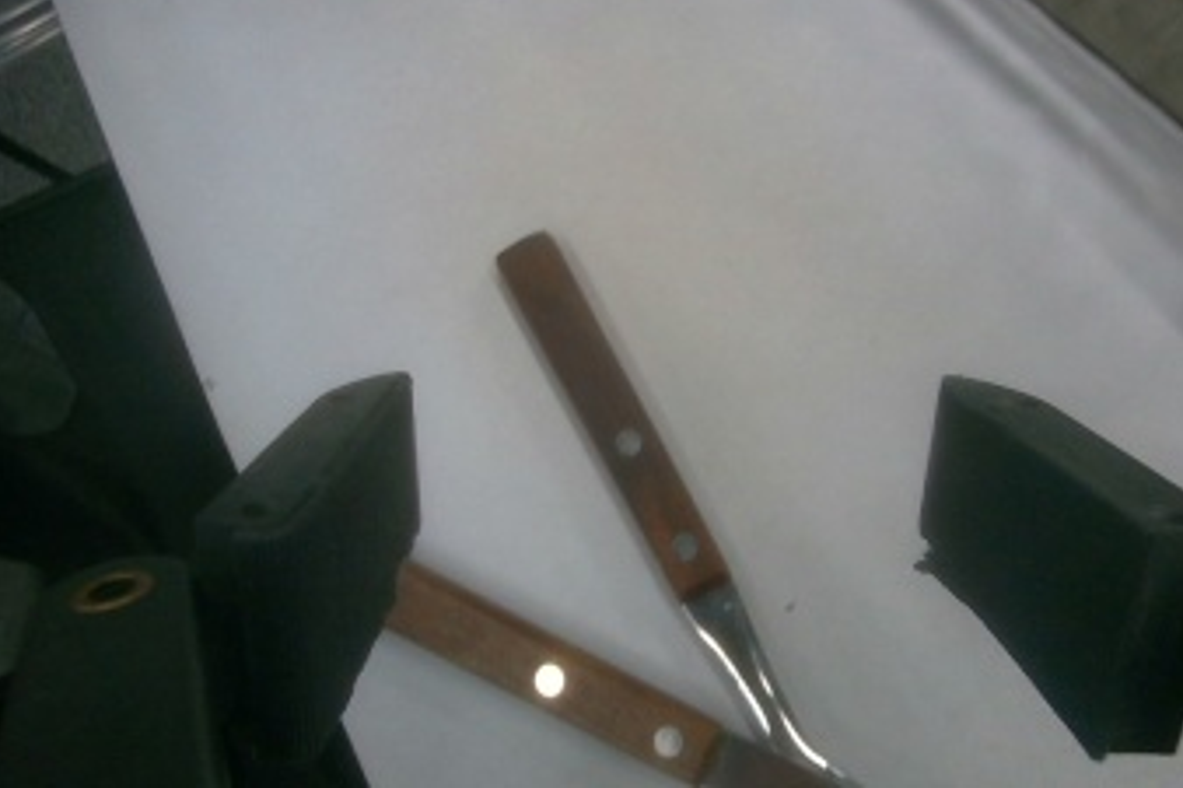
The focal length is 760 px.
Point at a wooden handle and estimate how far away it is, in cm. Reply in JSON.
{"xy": [533, 264], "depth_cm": 19.6}
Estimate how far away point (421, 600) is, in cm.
17.4
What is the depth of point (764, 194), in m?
0.206
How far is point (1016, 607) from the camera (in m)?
0.083
